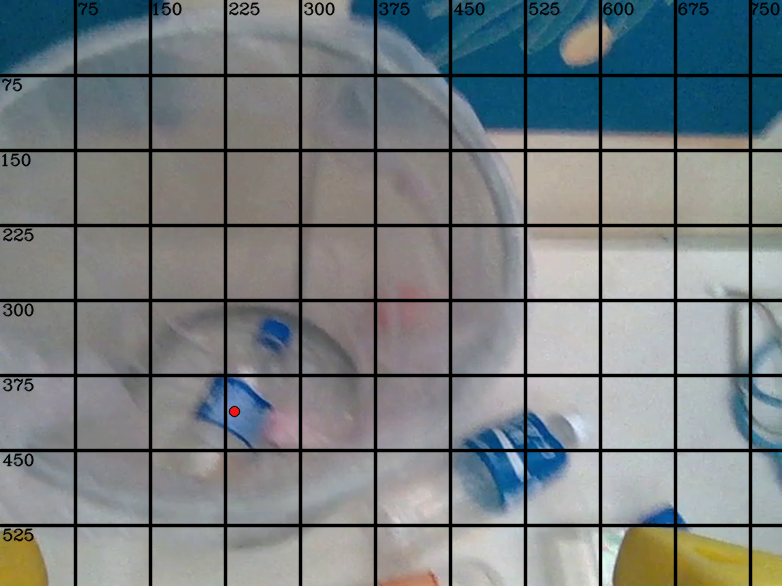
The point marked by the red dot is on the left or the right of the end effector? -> left
